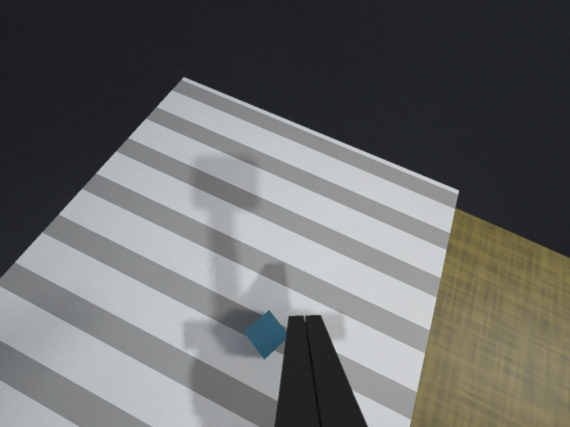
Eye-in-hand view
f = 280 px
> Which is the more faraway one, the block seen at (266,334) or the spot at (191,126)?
The spot at (191,126) sits farther back.
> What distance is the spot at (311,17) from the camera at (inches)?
59.3 inches, roughly.
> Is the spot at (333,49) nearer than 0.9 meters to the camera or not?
No
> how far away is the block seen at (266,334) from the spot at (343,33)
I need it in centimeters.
roughly 165.5 centimeters
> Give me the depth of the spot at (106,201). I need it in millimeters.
Looks like 272 millimeters.
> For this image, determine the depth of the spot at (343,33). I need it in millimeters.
It's roughly 1474 millimeters from the lens.
